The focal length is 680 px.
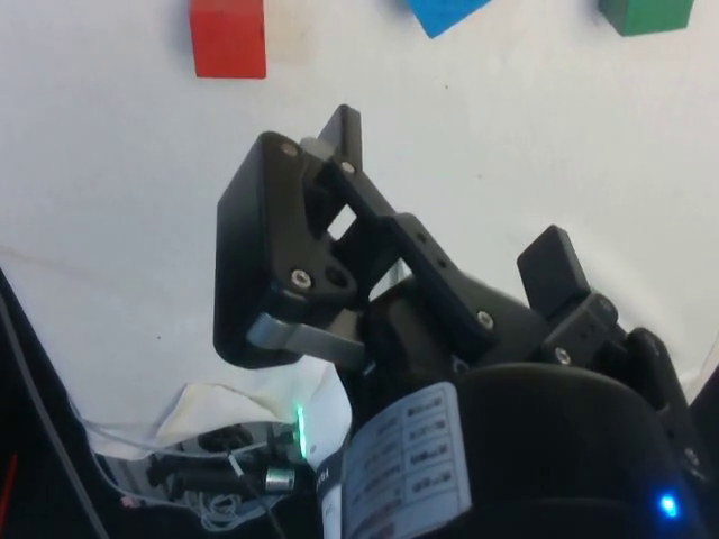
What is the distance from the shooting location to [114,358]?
77.6 centimetres

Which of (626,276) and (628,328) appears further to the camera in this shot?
(628,328)

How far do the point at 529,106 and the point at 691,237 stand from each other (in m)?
0.264

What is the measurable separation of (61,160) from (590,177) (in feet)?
1.563

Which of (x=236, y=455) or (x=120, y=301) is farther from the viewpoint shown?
(x=236, y=455)

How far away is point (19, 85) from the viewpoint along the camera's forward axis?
20.94 inches

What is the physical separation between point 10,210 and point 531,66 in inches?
18.47

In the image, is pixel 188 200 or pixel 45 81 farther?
pixel 188 200

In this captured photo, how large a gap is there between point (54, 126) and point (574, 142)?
44.6 centimetres

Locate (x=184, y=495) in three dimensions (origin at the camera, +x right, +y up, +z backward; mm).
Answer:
(-244, -296, -950)

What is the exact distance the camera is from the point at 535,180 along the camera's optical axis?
64.7 cm

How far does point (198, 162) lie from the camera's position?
597 mm

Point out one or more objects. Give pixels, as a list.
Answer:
- blue cube (449, 15)

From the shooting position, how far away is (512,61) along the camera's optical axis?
0.558 meters

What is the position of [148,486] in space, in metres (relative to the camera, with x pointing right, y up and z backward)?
(-0.302, -0.291, -0.976)

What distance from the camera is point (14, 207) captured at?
61.4 centimetres

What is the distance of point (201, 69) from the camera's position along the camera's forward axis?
0.483m

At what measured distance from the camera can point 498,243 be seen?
700 mm
